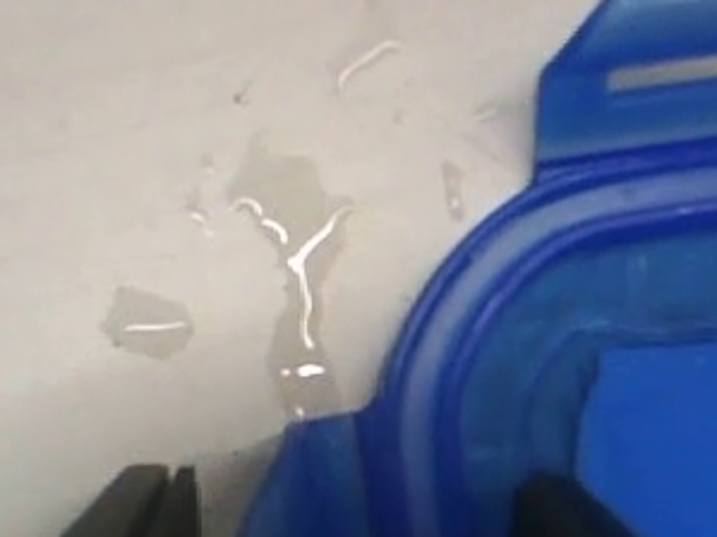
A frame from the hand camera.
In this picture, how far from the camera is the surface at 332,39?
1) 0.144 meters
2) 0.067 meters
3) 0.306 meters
1
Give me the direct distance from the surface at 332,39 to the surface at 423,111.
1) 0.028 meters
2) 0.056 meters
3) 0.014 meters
3
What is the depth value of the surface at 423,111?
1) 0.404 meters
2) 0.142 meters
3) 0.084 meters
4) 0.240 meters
2
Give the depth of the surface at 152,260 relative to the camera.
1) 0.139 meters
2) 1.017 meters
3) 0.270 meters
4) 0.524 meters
1
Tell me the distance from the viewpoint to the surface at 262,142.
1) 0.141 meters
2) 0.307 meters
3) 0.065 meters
1
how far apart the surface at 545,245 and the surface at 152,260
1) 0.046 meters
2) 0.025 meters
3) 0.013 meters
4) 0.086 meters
1
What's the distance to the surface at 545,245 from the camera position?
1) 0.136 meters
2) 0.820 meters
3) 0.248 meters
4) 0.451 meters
1
